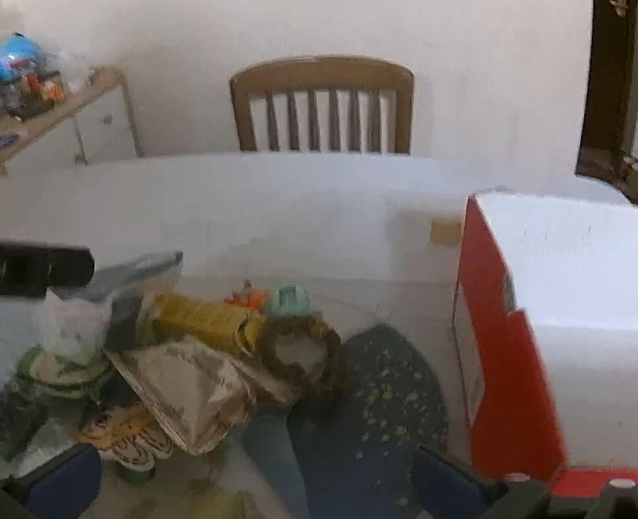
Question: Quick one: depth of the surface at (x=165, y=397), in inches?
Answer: Estimated at 10.1in.

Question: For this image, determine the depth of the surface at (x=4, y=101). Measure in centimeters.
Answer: About 102.6cm from the camera.

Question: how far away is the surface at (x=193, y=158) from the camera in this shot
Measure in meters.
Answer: Approximately 0.689m.

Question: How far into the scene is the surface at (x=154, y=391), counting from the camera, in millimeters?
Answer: It's 261mm away.

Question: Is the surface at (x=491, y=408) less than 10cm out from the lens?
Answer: No

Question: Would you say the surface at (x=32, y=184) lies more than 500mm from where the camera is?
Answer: Yes

